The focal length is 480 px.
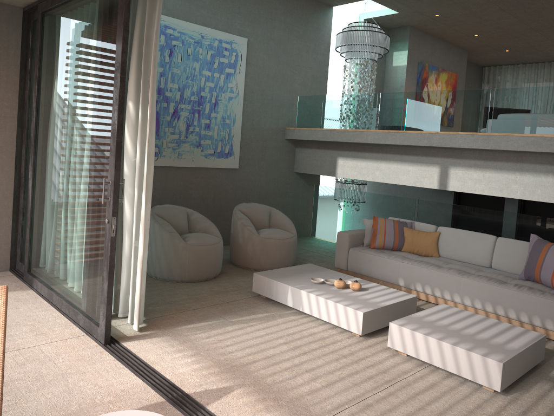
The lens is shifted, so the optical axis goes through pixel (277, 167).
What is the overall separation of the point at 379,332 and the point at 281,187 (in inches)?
167

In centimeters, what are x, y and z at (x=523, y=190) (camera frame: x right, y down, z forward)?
(297, 27, 575)

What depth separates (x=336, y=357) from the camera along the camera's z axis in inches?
147

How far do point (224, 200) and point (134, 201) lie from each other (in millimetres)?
3506

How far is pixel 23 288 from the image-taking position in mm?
4888

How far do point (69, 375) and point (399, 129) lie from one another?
207 inches

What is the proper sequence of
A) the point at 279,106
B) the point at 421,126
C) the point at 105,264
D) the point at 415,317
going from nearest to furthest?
the point at 105,264 < the point at 415,317 < the point at 421,126 < the point at 279,106

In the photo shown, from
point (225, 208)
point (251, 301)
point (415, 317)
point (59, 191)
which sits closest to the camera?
point (415, 317)

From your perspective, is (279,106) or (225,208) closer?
(225,208)

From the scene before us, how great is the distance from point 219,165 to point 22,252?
2962 mm

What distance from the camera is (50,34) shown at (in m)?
4.73

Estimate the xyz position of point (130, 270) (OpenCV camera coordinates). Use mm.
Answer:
(-1293, 898, 4207)

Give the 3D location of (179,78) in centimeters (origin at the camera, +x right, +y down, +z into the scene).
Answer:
(-138, -125, 674)

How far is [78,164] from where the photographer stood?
13.6 feet

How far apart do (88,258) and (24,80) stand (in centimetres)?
261

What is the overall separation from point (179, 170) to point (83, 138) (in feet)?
9.30

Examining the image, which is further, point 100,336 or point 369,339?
point 369,339

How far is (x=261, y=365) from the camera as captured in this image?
3503 mm

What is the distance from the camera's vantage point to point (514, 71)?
12.8 meters

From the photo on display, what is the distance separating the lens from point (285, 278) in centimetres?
501

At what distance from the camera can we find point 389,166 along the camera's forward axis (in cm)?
712

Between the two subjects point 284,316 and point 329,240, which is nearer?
point 284,316

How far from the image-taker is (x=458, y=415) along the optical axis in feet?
9.89
